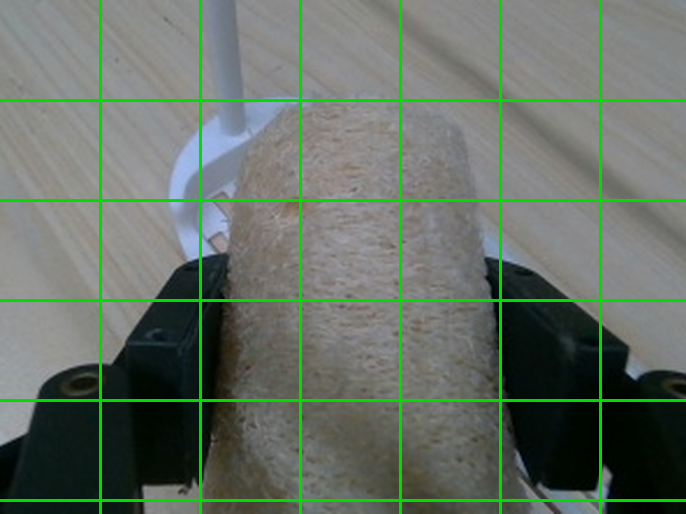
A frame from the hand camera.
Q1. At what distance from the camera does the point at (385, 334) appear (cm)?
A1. 6.1

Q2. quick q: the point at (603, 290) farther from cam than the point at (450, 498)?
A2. yes

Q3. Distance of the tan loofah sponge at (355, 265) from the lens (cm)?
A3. 6.4

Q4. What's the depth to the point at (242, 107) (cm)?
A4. 13.9

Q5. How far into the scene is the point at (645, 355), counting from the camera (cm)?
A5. 14.9

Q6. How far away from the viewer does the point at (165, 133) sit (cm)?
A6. 16.4

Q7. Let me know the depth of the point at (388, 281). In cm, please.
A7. 6.3

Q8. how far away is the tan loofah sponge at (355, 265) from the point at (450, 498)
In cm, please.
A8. 2.8

